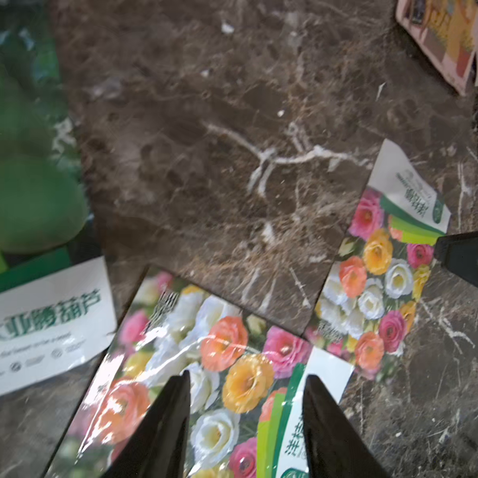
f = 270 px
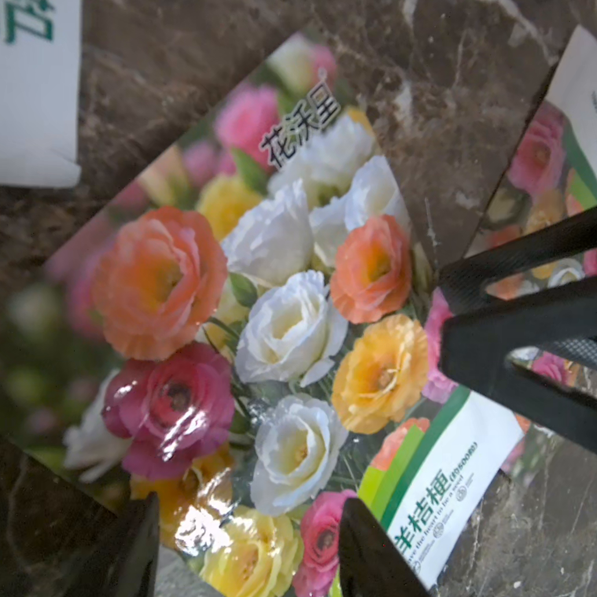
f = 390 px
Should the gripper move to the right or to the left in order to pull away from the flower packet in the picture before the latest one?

Left.

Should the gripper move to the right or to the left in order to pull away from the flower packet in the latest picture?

Right.

